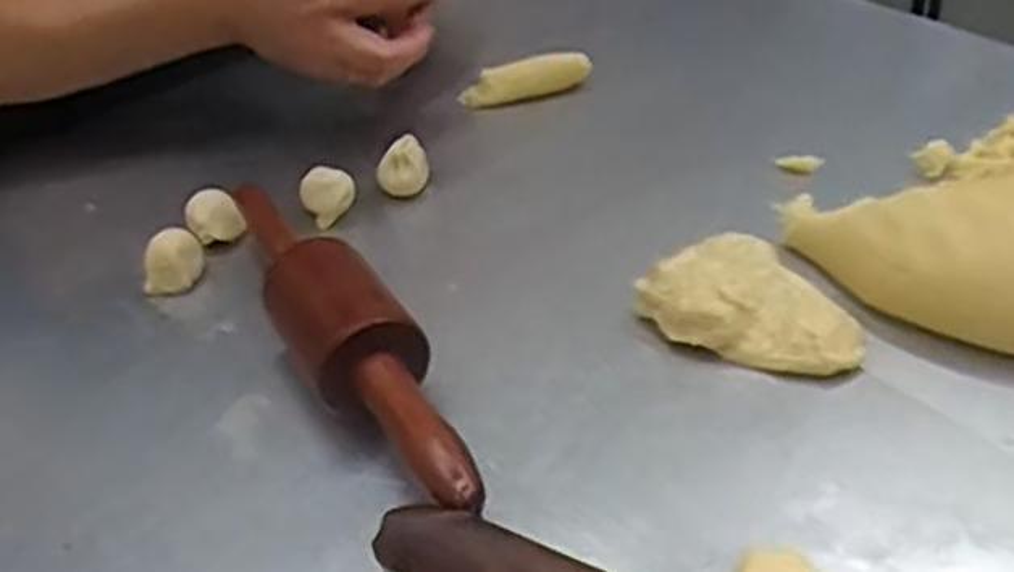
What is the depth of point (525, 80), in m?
0.777
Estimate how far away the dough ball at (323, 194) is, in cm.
68.7
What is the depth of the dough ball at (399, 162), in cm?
70.6
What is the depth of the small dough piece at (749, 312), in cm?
55.9
